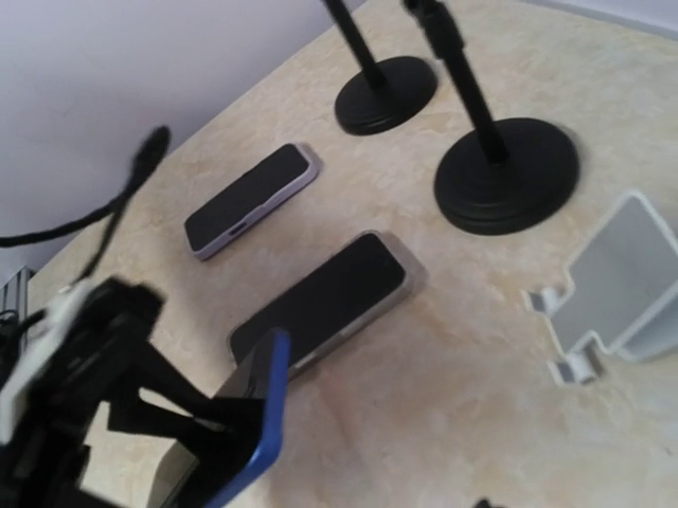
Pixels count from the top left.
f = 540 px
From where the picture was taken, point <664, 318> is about 27.2 cm away.
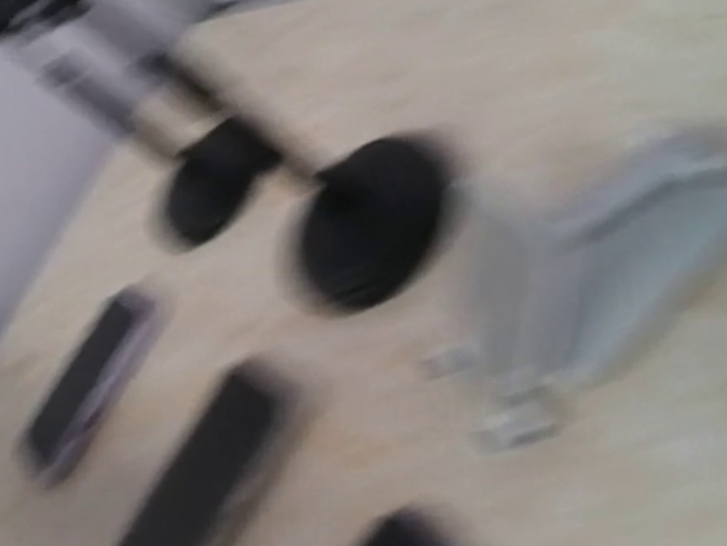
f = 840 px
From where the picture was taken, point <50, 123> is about 82.5 cm away.
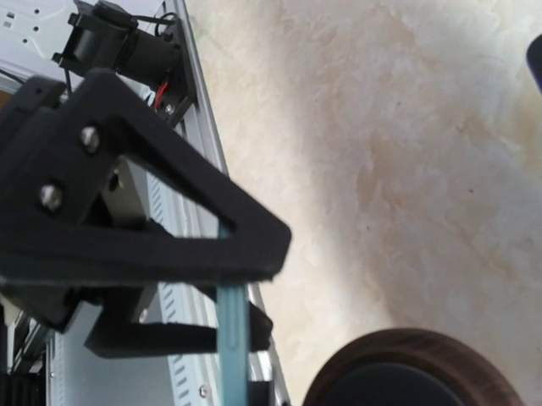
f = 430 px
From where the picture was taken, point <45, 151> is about 10.3 cm away.
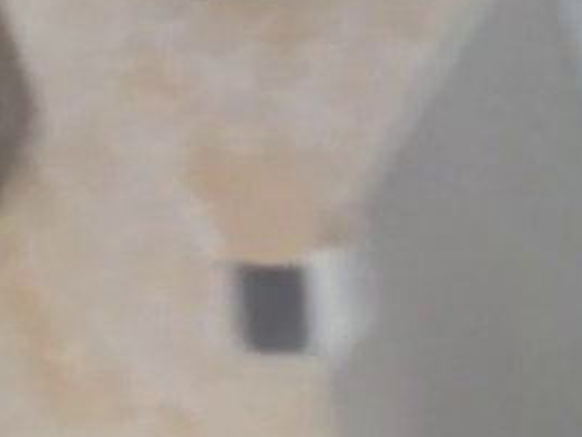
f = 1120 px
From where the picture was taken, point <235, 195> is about 20.3 cm away.
